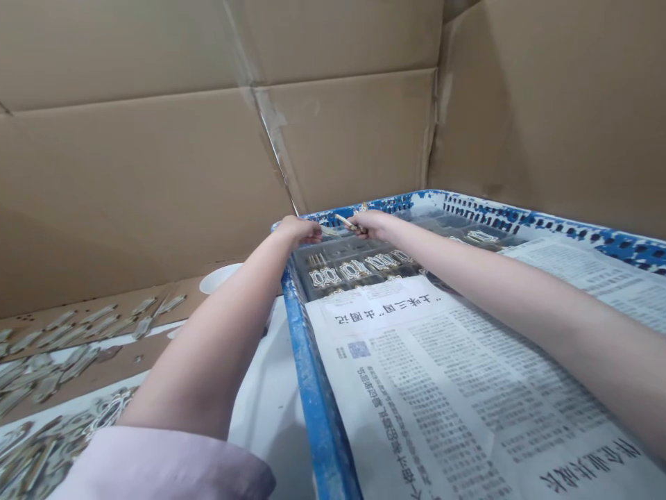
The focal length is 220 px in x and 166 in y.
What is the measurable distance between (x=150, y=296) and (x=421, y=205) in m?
0.717

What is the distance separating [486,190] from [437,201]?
12.1 centimetres

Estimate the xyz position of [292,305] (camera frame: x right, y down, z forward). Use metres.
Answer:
(-0.044, 0.078, 0.234)

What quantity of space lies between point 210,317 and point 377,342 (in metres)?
0.153

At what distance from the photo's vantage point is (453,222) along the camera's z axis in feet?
1.626

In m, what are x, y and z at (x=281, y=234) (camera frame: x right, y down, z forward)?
(-0.067, -0.028, 0.285)

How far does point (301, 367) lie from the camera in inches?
6.65

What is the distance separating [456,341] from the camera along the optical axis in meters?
0.208

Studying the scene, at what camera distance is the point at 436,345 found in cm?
20.7

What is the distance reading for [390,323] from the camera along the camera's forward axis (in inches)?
9.17

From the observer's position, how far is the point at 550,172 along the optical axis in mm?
318

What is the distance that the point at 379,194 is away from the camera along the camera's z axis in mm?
552

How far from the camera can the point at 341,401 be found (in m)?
0.158

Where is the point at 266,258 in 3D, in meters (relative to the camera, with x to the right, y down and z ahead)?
(-0.076, 0.013, 0.247)

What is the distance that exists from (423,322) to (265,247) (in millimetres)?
207

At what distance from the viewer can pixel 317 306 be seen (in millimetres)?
256
